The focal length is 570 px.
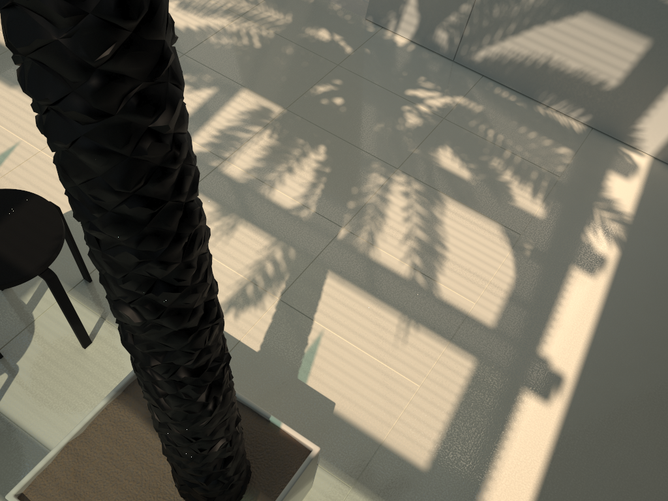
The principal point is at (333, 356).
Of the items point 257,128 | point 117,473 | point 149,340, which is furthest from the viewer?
point 257,128

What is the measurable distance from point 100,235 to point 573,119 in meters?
5.30

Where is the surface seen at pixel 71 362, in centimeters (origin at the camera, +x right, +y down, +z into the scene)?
(-163, 4, 353)

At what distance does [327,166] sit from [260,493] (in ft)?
9.68

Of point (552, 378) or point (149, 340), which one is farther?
point (552, 378)

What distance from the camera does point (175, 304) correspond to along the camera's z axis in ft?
4.13

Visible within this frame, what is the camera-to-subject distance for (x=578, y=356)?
3.93 m

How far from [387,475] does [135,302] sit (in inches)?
95.4

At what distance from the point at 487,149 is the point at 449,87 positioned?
837mm

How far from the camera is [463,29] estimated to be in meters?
5.27

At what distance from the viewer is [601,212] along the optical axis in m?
4.65

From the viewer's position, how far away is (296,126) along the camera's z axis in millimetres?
4807

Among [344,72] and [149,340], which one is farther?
[344,72]

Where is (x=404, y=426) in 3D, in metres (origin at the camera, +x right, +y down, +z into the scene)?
(0.44, 0.44, 3.54)

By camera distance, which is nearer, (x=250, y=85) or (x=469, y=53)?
(x=250, y=85)

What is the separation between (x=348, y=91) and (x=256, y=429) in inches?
143

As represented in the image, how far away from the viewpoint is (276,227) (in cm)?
423

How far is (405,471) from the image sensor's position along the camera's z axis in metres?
3.40

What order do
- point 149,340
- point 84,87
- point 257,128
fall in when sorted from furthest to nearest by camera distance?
point 257,128 → point 149,340 → point 84,87

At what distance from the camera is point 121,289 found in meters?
1.19

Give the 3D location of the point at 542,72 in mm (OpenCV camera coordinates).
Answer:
(1883, -2562, 5139)

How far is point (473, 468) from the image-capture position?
3449 mm

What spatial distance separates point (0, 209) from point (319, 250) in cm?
202
